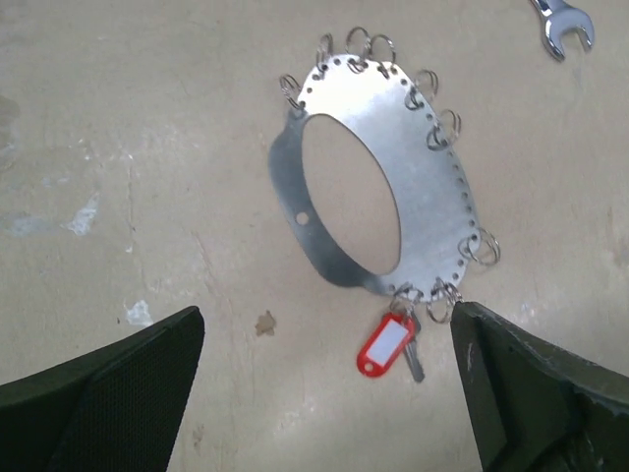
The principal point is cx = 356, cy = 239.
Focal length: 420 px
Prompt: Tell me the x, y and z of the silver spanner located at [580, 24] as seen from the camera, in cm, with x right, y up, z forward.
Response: [15.5, 14.9, 28.9]

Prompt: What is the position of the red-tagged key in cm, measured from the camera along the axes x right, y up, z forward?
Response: [1.7, -7.0, 27.3]

